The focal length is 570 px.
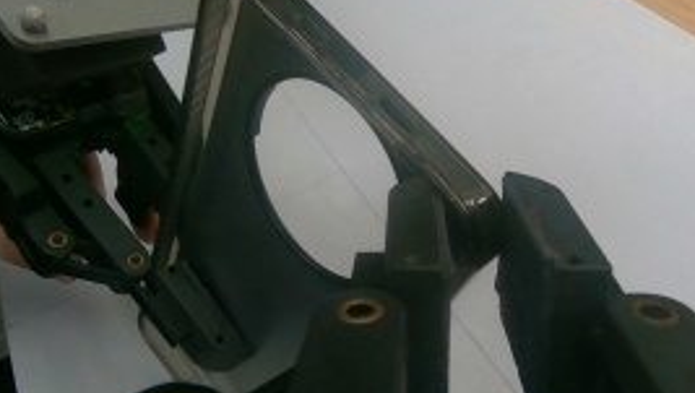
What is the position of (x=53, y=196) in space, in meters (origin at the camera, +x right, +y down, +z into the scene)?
(-0.089, 0.000, 0.185)

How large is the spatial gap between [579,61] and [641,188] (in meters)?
0.128

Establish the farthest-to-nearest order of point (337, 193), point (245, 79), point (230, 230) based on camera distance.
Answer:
point (337, 193), point (230, 230), point (245, 79)

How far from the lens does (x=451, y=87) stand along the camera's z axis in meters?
0.406

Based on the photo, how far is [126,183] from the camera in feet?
0.711

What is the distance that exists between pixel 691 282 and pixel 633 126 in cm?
12.2

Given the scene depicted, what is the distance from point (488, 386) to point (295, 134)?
0.210 metres

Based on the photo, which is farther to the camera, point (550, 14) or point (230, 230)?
point (550, 14)

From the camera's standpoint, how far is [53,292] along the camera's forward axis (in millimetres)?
330

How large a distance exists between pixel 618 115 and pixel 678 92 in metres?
0.054

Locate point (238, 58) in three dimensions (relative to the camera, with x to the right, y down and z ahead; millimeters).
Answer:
(-25, -32, 134)

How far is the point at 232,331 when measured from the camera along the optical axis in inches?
7.52

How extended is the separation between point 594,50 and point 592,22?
0.040 metres

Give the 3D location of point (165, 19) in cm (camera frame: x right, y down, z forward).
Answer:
(-5.0, -4.9, 16.4)

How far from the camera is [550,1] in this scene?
0.463m

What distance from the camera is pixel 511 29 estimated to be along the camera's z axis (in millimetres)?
443

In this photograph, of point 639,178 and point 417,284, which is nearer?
point 417,284

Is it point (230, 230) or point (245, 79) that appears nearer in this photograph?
point (245, 79)

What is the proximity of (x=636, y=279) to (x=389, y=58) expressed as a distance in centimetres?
24.3

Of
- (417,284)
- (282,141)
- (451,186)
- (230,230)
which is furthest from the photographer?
(282,141)

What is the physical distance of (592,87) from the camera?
39.0cm

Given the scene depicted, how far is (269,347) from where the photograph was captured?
0.182m

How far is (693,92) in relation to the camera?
375mm
